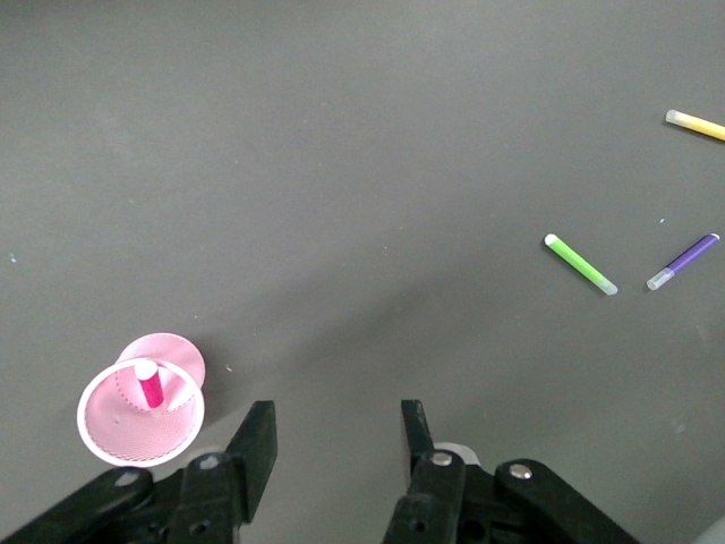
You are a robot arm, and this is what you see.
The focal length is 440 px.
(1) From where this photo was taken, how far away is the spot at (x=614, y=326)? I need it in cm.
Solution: 59.2 cm
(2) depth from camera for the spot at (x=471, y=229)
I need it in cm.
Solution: 51.5 cm
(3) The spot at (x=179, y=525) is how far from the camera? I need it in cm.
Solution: 8.6 cm
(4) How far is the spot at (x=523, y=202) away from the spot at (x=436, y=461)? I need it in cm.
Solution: 47.5 cm
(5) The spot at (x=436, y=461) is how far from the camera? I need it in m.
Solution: 0.115 m
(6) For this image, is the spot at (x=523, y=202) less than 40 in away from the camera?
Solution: Yes
